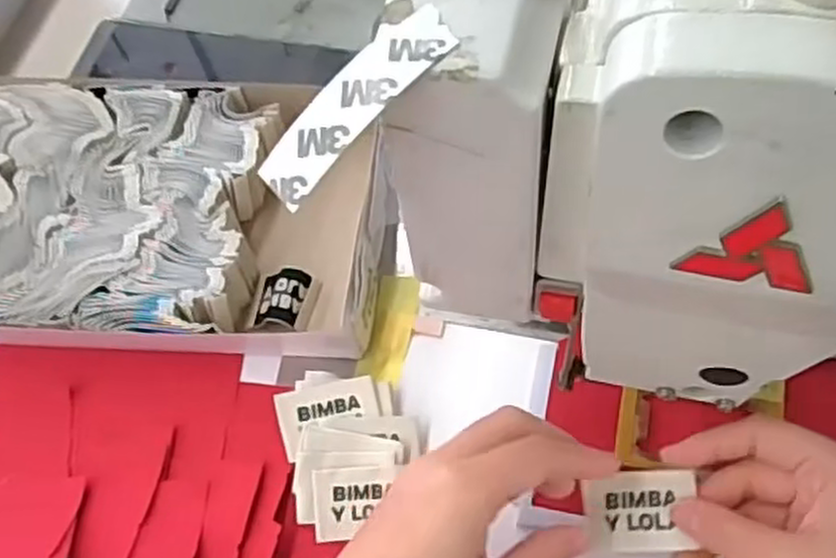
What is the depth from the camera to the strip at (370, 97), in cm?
19.1
